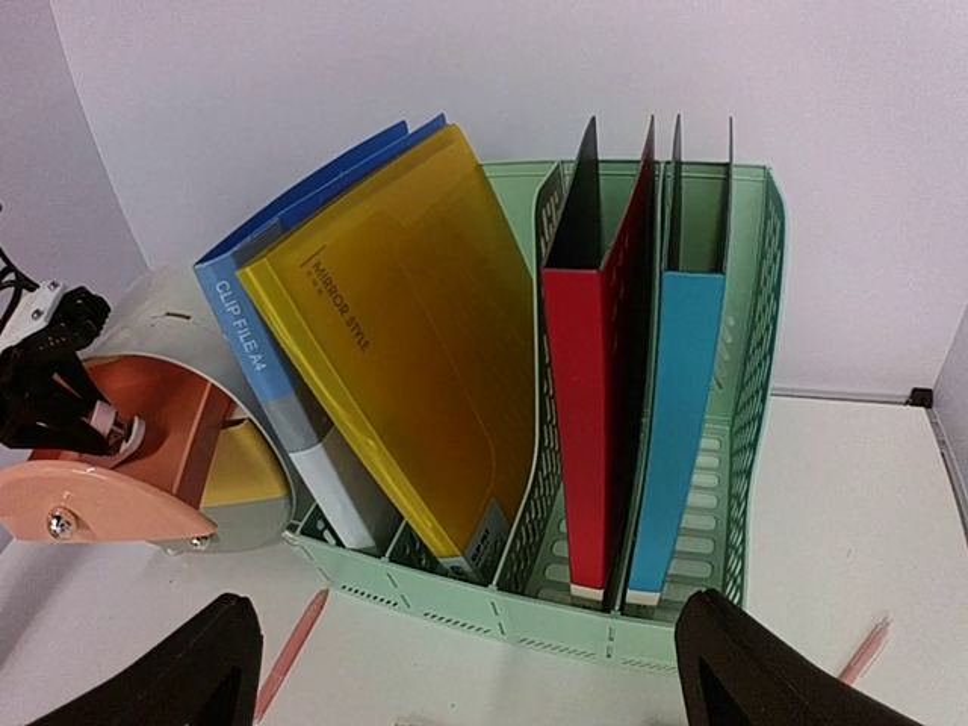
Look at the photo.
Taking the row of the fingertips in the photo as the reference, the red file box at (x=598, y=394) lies above it.
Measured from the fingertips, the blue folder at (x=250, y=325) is 19 centimeters away.
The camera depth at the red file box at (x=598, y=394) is 19 centimeters.
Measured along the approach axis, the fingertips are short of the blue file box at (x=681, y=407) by 10 centimeters.
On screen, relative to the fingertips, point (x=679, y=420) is higher.
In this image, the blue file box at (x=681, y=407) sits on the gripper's right.
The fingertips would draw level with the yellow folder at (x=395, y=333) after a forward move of 21 centimeters.
